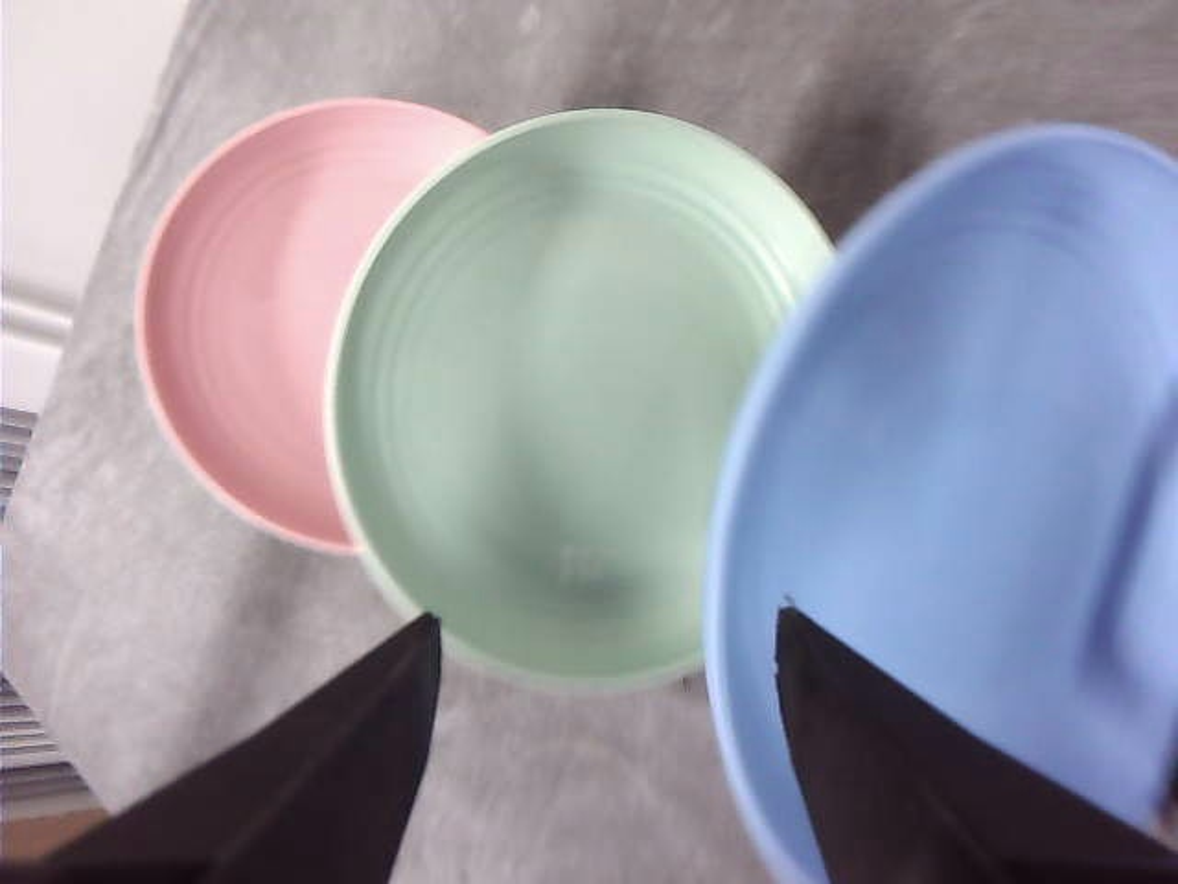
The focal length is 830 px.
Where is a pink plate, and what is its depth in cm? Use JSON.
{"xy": [254, 249], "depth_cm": 38.0}
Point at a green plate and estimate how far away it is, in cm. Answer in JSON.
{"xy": [562, 314], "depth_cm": 31.9}
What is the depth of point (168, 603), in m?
0.579
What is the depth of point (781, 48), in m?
0.387
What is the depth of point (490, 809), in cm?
40.1
